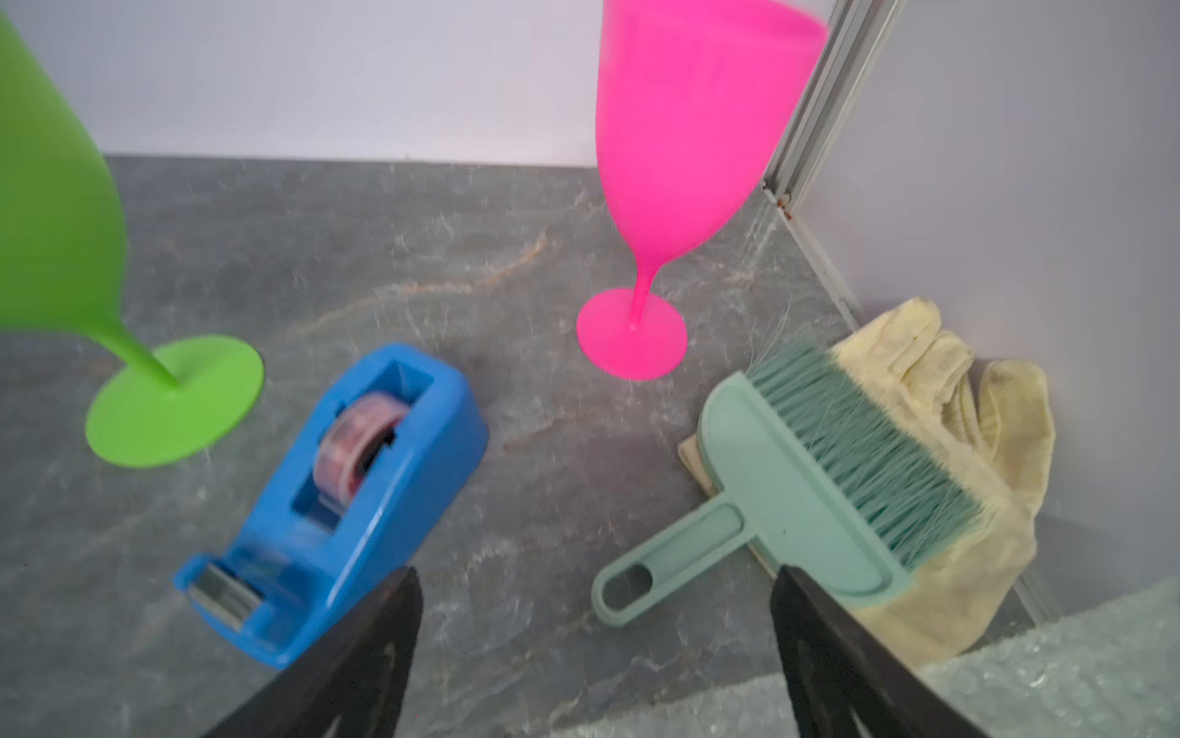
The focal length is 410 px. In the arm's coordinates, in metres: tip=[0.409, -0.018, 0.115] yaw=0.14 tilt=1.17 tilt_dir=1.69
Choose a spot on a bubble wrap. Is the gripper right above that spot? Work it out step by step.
Bubble wrap: pixel (1083, 693)
Going straight down, the gripper lands at: (577, 657)
Offset right in the picture ≈ 0.196 m
Offset up in the picture ≈ -0.009 m
Picture right, in the arm's axes = (cos(yaw), sin(yaw)) = (cos(0.14), sin(0.14)) = (0.990, 0.140)
Picture up, in the arm's axes = (-sin(yaw), cos(yaw)) = (-0.140, 0.990)
Move = offset right × picture right + offset up × picture up = 0.196 × (0.990, 0.140) + (-0.009) × (-0.140, 0.990) = (0.195, 0.019) m
New position = tip + move = (0.409, -0.018) + (0.195, 0.019) = (0.604, 0.001) m
Distance to move = √(0.195² + 0.019²) = 0.196 m
Lined up (within 0.02 m)? 0.196 ≥ 0.02, so no
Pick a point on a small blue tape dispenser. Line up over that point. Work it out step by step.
Small blue tape dispenser: pixel (321, 542)
Going straight down, the gripper lands at: (577, 657)
Offset right in the picture ≈ -0.099 m
Offset up in the picture ≈ 0.027 m
Picture right, in the arm's axes = (cos(yaw), sin(yaw)) = (cos(0.14), sin(0.14)) = (0.990, 0.140)
Picture up, in the arm's axes = (-sin(yaw), cos(yaw)) = (-0.140, 0.990)
Move = offset right × picture right + offset up × picture up = -0.099 × (0.990, 0.140) + 0.027 × (-0.140, 0.990) = (-0.102, 0.013) m
New position = tip + move = (0.409, -0.018) + (-0.102, 0.013) = (0.307, -0.005) m
Distance to move = √((-0.102)² + 0.013²) = 0.103 m
Lined up already (within 0.02 m)? 0.103 ≥ 0.02, so no
